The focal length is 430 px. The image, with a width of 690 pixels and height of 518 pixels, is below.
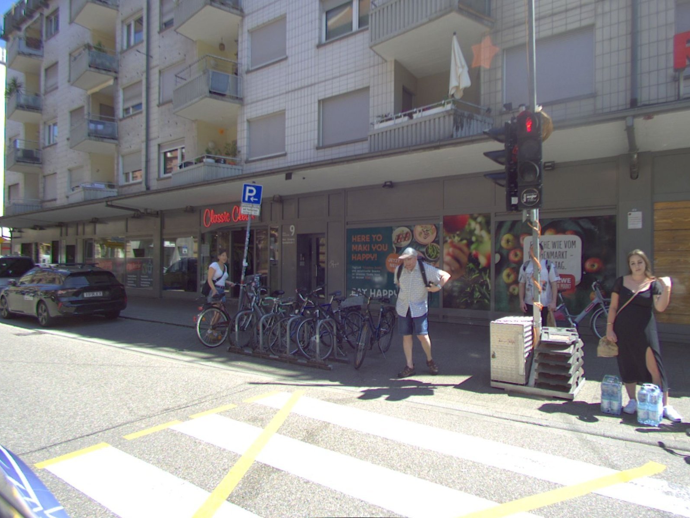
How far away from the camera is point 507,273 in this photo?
9.09 metres

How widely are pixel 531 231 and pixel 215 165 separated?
910 centimetres

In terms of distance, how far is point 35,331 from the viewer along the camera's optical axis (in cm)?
1067

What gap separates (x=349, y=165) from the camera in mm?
9648

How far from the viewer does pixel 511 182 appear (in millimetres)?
9088

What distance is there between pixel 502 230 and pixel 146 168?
14603 mm

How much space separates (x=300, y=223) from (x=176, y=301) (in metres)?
6.42

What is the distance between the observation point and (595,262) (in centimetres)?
812

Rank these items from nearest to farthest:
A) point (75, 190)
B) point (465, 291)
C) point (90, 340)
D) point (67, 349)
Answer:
1. point (465, 291)
2. point (67, 349)
3. point (90, 340)
4. point (75, 190)

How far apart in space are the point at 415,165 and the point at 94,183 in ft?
56.3

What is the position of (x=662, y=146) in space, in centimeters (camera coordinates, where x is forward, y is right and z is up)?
(705, 536, 183)

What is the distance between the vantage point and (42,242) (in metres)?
25.1

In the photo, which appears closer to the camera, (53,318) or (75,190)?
(53,318)

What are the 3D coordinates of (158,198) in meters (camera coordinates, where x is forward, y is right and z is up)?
(14.56, -6.19, 1.96)

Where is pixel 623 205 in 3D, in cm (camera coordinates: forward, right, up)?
(789, 524, 98)

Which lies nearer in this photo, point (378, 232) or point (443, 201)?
point (443, 201)

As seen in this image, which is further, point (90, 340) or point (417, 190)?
point (417, 190)

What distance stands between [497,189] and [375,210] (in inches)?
126

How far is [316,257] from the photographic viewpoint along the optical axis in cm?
1306

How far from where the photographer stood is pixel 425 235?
10345 mm

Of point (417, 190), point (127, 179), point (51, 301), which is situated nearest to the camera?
point (417, 190)

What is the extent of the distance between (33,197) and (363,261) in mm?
22679

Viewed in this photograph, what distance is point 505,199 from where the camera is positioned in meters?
9.15
